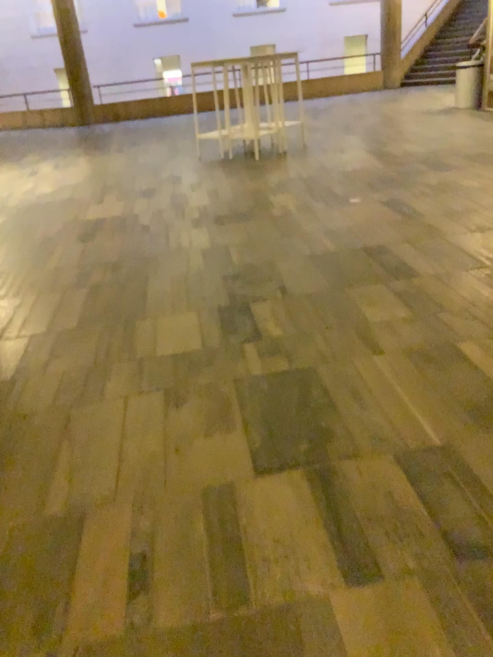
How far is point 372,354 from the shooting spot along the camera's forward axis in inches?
92.1

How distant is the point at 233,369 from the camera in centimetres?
236

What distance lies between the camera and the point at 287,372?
90.0 inches

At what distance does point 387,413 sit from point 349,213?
2694 mm

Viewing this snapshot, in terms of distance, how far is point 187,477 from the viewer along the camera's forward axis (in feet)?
5.78

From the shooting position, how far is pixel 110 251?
4.01 metres

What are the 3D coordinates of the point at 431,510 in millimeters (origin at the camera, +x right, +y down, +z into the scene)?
(516, 526, 1530)

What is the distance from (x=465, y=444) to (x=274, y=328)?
43.7 inches

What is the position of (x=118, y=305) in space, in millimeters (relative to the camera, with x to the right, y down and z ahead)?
(-715, -89, 3096)

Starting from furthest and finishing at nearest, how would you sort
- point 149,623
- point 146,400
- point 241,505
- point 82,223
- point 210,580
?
point 82,223, point 146,400, point 241,505, point 210,580, point 149,623

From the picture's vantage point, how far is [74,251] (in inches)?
161

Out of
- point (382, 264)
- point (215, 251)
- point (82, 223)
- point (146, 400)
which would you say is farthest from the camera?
point (82, 223)

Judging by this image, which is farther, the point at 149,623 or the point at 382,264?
the point at 382,264

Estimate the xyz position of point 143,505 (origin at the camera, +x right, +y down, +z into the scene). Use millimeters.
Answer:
(-307, 558, 1667)

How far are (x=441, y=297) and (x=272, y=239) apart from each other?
4.98 ft

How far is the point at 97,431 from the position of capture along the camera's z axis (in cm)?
204

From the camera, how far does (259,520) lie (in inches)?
61.5

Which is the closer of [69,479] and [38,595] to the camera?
[38,595]

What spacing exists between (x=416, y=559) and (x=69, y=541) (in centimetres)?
95

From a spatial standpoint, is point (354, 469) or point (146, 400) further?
point (146, 400)

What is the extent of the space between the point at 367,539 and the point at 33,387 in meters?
1.56

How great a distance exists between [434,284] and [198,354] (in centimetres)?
133

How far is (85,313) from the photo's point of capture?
304cm
